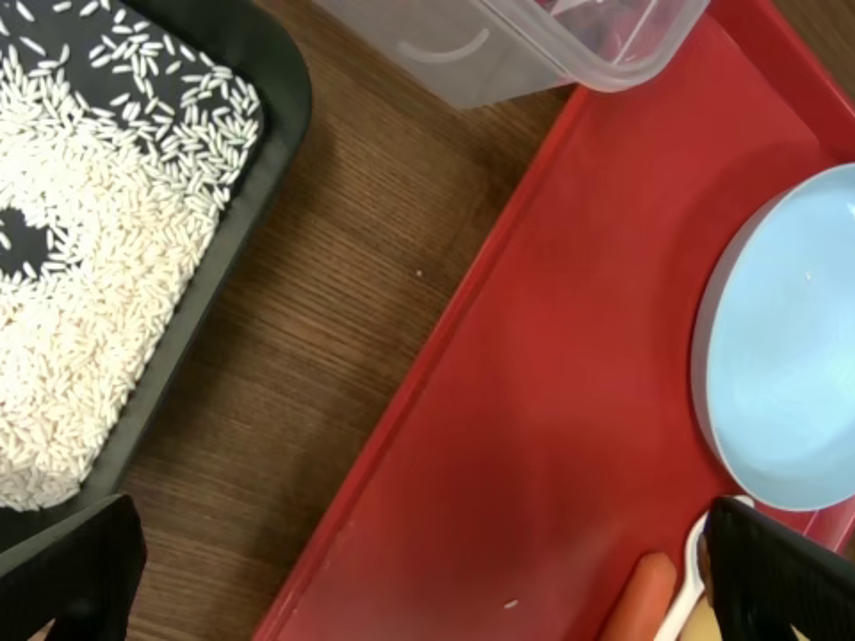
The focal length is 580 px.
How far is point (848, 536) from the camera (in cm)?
36.7
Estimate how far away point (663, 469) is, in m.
0.298
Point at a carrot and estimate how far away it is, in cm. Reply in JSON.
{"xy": [649, 590], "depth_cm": 28.7}
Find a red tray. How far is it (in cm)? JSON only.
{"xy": [538, 472], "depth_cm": 27.1}
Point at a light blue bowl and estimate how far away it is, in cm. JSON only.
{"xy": [827, 310], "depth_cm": 32.0}
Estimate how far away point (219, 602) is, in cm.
22.9
